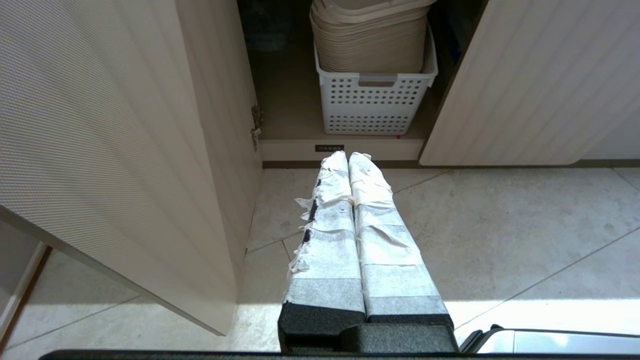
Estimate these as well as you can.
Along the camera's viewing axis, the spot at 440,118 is 69.6 centimetres out.
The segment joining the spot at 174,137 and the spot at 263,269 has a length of 46.2 centimetres.
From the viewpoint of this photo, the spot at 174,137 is 34.7 centimetres away.
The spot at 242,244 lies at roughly 67.1 centimetres from the camera.
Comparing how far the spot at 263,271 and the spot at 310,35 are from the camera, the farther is the spot at 310,35.
